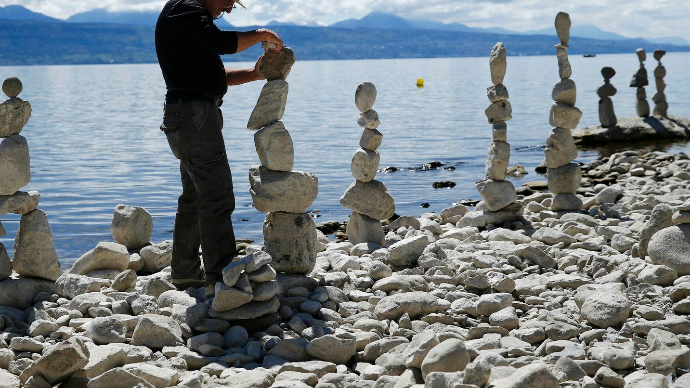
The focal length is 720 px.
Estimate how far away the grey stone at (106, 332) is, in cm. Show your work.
Opposite edges: (85, 330), (126, 330)
Actual span ≈ 32.4 cm
Span in pixels = 126 - 85 = 41 px
Distance = focal length · actual span / span in pixels = 720 · 32.4 / 41 = 569.0 cm
